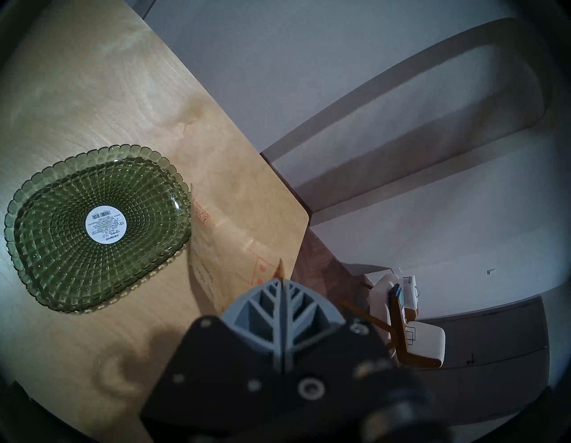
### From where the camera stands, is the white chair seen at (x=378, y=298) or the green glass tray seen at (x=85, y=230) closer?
Out of the white chair seen at (x=378, y=298) and the green glass tray seen at (x=85, y=230), closest to the camera is the green glass tray.

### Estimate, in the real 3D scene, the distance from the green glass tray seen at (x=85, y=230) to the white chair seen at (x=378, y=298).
In the real scene, the green glass tray seen at (x=85, y=230) and the white chair seen at (x=378, y=298) are separated by 78.4 inches, point to point.

